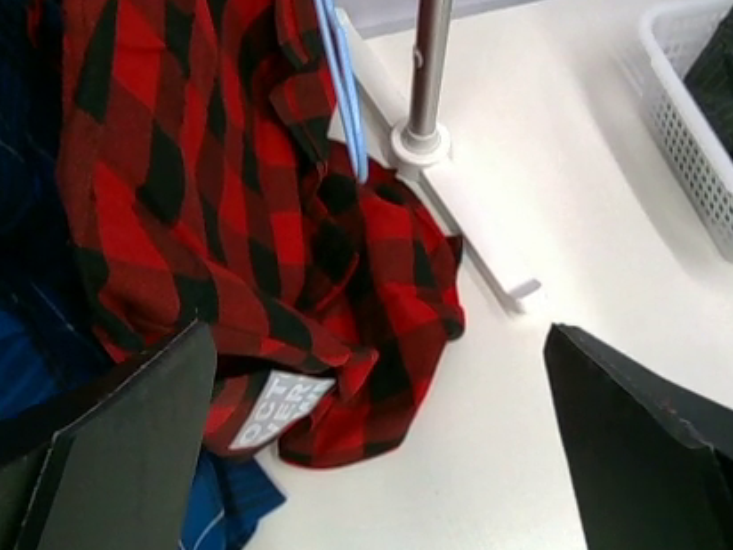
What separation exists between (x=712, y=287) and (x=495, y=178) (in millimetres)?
216

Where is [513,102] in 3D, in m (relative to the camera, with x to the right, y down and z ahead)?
(0.148, -0.174, 0.690)

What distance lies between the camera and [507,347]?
570mm

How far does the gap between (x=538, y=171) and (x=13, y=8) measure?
462 millimetres

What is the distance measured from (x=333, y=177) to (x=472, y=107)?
18.9 cm

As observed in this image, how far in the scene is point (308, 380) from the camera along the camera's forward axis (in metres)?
0.416

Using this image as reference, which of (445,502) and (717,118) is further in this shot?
(717,118)

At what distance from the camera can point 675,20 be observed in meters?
0.625

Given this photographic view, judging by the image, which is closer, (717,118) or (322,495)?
(322,495)

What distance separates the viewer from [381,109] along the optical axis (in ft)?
2.144

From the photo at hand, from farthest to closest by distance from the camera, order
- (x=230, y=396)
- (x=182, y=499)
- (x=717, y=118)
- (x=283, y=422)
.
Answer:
(x=717, y=118) > (x=283, y=422) > (x=230, y=396) > (x=182, y=499)

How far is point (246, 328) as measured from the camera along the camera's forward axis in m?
0.326

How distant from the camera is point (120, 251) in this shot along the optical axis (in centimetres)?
24.8

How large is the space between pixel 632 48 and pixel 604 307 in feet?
1.042

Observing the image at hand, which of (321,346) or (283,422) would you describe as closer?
(321,346)

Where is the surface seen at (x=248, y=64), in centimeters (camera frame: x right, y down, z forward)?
(-8.7, -15.6, 51.2)

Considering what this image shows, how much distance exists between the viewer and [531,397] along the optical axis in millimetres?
552

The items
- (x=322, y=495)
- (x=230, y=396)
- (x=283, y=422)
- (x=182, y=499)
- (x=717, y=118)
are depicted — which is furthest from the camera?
(x=717, y=118)

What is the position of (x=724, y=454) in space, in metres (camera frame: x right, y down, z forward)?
(0.042, 0.021, 0.079)

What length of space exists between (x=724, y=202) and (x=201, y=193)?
43.6cm

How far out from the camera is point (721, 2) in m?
0.628

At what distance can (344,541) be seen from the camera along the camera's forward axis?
0.499 meters

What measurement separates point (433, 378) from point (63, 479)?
48.3 cm
